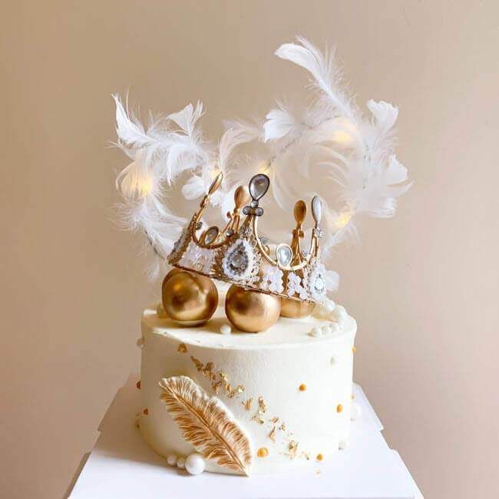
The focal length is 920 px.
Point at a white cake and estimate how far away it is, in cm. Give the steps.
Position in the image: (257, 375)
Edges: (140, 375), (351, 392)
Apparent span = √((351 - 140)² + (392 - 375)²) = 212 px
Real span ≈ 15.6 cm
Depth = focal length × real span / apparent span = 920 × 15.6 / 212 = 67.7 cm
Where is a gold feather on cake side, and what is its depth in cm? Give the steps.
Position in the image: (206, 424)
Edges: (164, 378), (249, 474)
Apparent span = √((249 - 164)² + (474 - 378)²) = 128 px
Real span ≈ 9.2 cm
Depth = focal length × real span / apparent span = 920 × 9.2 / 128 = 66.1 cm
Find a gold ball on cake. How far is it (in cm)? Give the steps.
Position in the image: (189, 297)
Edges: (165, 278), (211, 315)
Apparent span = √((211 - 165)² + (315 - 278)²) = 59 px
Real span ≈ 4.5 cm
Depth = focal length × real span / apparent span = 920 × 4.5 / 59 = 70.2 cm
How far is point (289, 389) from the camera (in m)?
0.672
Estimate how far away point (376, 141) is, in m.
0.753
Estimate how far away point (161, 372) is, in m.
0.689
